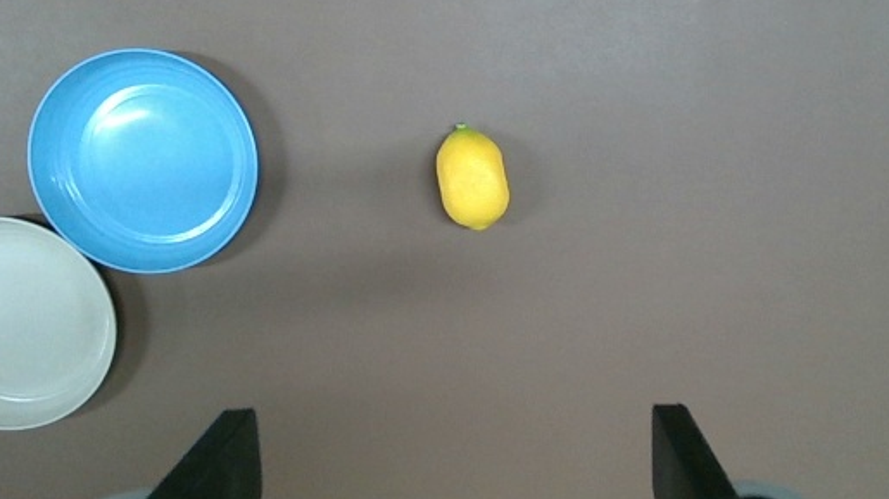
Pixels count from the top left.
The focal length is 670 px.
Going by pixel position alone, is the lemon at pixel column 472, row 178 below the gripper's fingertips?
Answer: No.
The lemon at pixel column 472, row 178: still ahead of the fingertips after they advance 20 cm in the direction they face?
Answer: Yes.
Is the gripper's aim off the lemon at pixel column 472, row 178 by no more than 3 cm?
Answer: Yes.
